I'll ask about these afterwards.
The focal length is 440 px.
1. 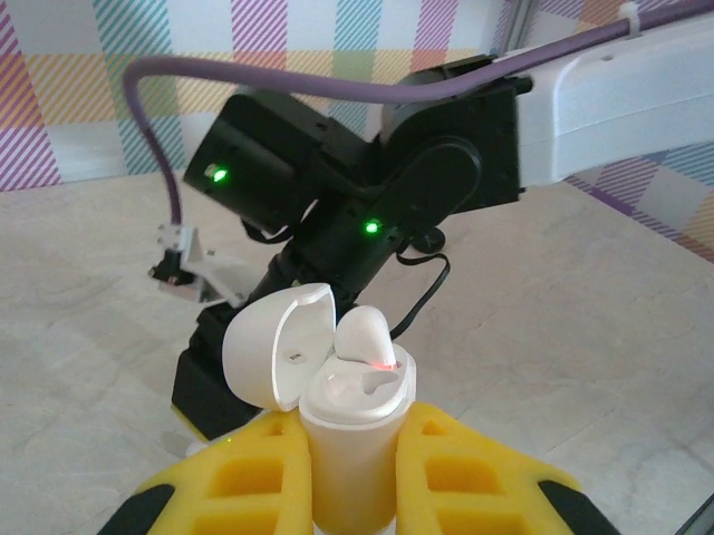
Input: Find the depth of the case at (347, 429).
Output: Approximately 2.9 inches
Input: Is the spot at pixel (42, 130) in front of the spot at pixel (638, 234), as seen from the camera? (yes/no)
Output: Yes
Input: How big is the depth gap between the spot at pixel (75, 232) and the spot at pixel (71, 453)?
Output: Approximately 8.1 inches
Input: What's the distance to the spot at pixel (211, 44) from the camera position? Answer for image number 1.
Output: Approximately 24.8 inches
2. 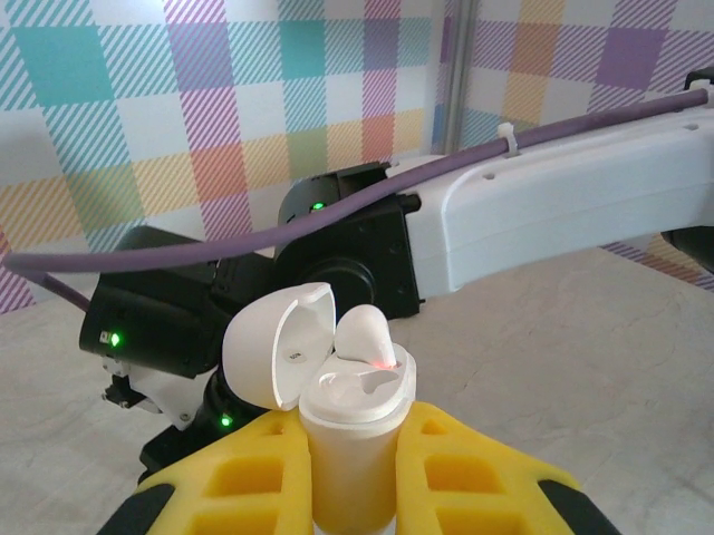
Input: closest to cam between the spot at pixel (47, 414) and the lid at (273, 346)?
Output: The lid at (273, 346)
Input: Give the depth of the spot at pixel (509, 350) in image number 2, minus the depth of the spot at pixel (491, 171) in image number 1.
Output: 13.3 inches
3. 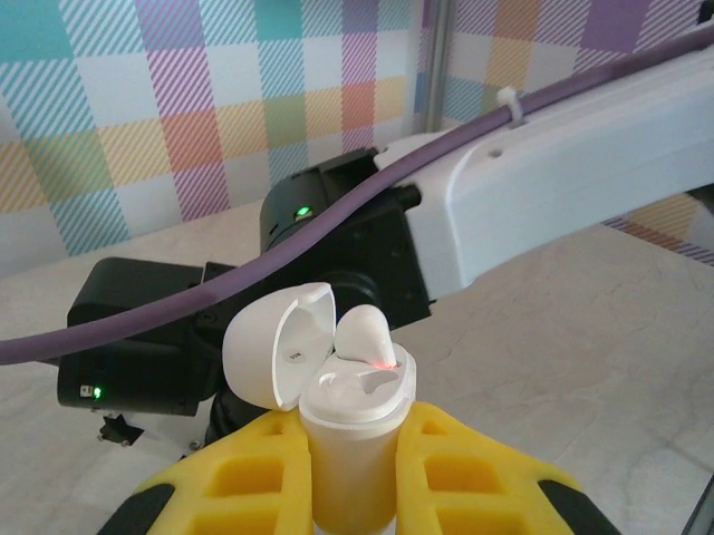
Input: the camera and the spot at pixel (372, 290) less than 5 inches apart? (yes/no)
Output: No
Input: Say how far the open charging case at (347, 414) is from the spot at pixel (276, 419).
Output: Approximately 0.6 inches
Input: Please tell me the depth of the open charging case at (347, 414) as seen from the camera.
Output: Approximately 3.0 inches
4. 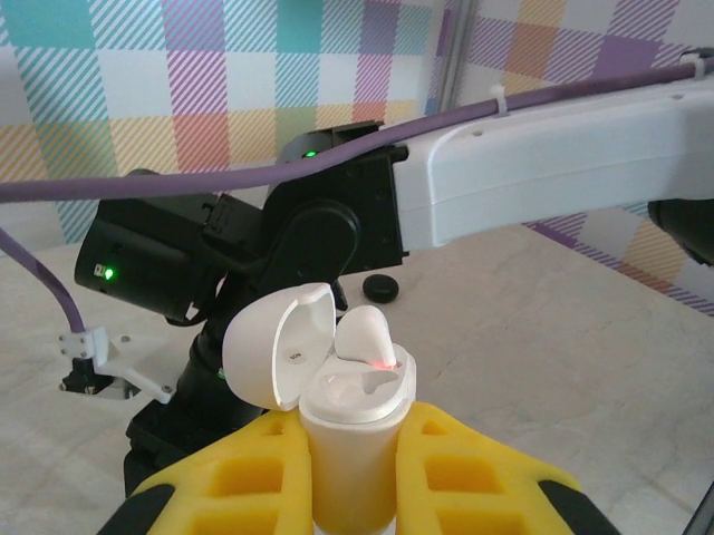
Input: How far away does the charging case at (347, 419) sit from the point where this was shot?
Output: Approximately 3.0 inches
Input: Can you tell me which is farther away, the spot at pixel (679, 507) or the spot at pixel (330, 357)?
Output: The spot at pixel (679, 507)
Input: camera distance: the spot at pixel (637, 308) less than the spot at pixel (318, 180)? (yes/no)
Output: No
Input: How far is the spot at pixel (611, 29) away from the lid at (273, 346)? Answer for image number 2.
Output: Approximately 35.1 inches
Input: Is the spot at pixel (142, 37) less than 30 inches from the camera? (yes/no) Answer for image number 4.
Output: Yes
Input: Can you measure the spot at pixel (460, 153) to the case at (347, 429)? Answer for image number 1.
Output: Approximately 5.8 inches
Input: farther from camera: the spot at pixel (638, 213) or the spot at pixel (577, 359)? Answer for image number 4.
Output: The spot at pixel (638, 213)
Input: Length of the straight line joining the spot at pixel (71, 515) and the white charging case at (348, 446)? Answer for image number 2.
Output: Approximately 16.2 inches
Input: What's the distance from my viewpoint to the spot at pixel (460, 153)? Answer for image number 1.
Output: Approximately 7.5 inches
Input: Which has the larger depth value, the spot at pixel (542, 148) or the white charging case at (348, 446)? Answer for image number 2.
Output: The spot at pixel (542, 148)
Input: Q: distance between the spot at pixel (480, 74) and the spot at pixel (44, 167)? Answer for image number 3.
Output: Approximately 31.6 inches
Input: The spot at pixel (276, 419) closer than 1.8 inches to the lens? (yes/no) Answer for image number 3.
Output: No
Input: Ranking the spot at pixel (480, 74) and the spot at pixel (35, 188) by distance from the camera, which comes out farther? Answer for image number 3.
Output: The spot at pixel (480, 74)
